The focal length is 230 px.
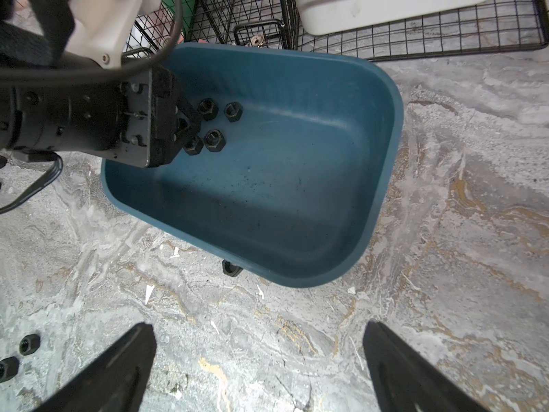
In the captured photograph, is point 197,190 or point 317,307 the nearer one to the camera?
point 317,307

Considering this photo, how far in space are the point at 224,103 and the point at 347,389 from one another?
0.284 metres

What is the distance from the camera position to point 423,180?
0.211m

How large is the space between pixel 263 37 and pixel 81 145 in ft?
0.762

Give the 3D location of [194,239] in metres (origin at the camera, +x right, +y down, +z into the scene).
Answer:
(-0.062, 0.024, 0.173)

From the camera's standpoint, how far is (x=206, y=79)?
247mm

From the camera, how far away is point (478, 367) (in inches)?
6.90

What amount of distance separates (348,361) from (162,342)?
0.579 feet

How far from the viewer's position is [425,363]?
72 mm

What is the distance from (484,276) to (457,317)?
3.6cm

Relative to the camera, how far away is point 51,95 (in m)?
0.109

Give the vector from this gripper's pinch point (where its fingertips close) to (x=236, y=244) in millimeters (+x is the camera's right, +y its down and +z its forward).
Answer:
(-33, -15, 126)

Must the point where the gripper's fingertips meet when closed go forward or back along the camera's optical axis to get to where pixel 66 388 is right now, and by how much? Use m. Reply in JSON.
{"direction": "back", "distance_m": 0.036}

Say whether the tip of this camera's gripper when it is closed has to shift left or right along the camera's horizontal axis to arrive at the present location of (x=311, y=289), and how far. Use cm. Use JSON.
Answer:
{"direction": "right", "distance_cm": 3.7}

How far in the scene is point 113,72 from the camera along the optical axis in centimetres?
13.2

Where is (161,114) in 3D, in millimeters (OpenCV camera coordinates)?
(-78, -58, 153)

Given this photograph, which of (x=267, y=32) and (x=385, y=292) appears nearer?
(x=385, y=292)

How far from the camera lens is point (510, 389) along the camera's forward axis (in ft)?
0.556

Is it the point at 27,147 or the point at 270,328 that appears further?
the point at 270,328

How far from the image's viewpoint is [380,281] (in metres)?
0.200

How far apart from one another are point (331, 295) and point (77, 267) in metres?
0.298

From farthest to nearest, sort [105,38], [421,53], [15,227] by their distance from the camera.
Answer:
[15,227]
[421,53]
[105,38]

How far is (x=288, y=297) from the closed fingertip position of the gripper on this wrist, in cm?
12.1

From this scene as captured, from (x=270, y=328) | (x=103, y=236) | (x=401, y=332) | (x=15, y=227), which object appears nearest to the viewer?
(x=401, y=332)

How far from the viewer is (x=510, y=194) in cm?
19.6

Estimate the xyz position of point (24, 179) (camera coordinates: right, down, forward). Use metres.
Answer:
(-0.384, -0.038, 0.331)

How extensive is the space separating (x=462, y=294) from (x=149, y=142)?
0.253 m
